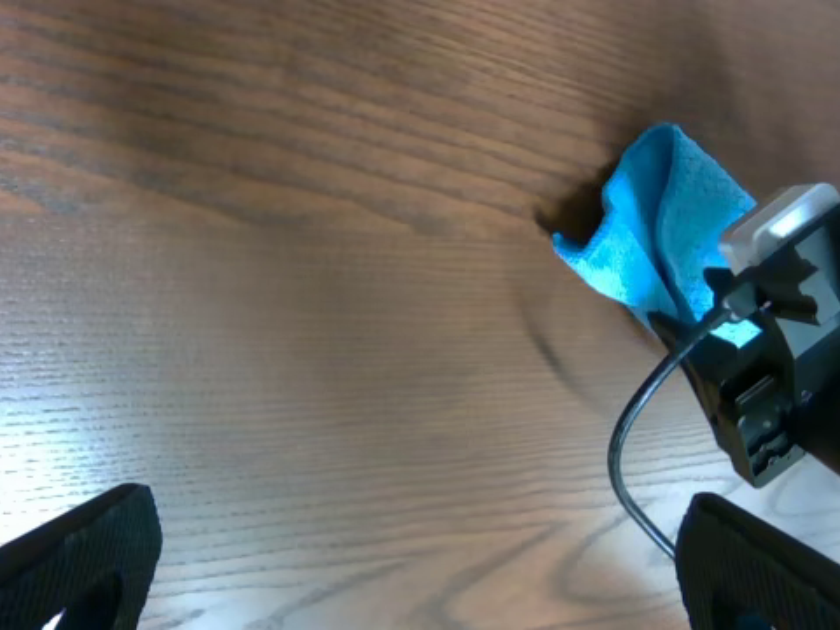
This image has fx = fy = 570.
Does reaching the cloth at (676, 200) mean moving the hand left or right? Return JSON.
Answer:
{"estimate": "right"}
